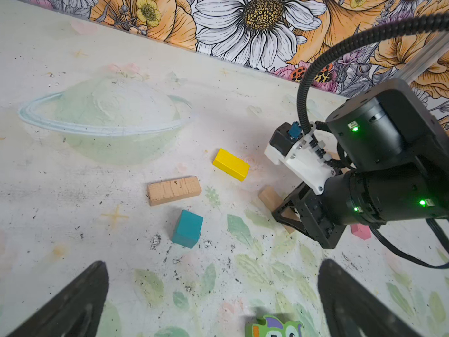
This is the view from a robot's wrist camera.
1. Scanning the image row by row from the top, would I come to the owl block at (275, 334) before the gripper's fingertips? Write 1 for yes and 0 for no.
0.
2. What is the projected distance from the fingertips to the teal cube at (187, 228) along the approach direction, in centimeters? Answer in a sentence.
The remaining forward travel before the fingers are even with the teal cube at (187, 228) is 14 cm.
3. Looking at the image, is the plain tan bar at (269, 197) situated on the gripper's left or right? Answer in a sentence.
The plain tan bar at (269, 197) lies to the gripper's right.
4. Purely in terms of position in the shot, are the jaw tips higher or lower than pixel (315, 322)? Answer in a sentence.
The jaw tips are higher in the shot.
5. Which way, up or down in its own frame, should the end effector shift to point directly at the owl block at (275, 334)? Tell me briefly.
It's down.
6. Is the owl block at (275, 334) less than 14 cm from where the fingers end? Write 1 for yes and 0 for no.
0
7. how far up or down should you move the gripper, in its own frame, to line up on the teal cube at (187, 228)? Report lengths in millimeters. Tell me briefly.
It's 114 mm down in the gripper's frame.
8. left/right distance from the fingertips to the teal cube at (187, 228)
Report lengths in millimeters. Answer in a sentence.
The side offset from the fingertips to the teal cube at (187, 228) works out to 31 mm left.
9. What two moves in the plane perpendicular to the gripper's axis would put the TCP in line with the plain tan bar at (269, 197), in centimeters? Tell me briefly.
Move the gripper 10 cm right and 15 cm down.
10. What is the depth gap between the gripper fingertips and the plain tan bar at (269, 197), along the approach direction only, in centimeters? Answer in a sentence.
The approach-axis offset between the TCP and the plain tan bar at (269, 197) is 24 cm.
